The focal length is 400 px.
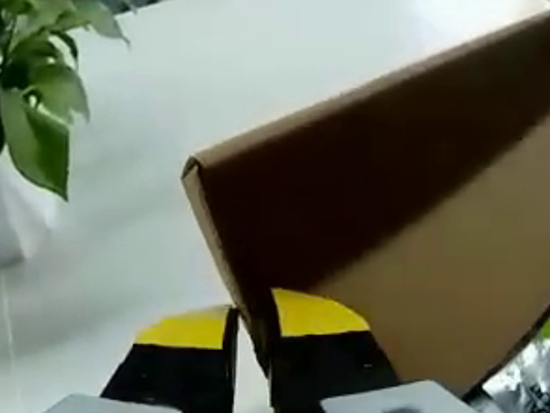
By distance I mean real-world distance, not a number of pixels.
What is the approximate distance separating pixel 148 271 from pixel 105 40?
0.526 m

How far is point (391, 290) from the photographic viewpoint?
14.8 cm

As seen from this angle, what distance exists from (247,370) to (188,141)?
27.3 centimetres

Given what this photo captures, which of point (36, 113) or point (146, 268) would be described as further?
point (146, 268)

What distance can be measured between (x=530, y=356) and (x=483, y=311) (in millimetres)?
97

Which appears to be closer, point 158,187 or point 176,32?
point 158,187

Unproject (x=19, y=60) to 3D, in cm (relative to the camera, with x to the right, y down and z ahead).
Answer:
(-19.7, -10.4, 24.5)

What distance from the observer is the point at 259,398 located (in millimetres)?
261

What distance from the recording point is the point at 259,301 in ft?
0.388

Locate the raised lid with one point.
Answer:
[410,169]

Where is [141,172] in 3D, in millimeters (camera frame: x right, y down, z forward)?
(-144, -34, 413)

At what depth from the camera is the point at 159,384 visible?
7.4cm

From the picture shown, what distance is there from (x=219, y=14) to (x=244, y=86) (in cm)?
27.5

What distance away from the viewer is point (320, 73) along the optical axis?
20.77 inches

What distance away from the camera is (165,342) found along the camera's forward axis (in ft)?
0.296

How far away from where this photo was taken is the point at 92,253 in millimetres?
345

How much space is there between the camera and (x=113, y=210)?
1.243 feet

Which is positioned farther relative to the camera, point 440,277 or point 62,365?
point 62,365
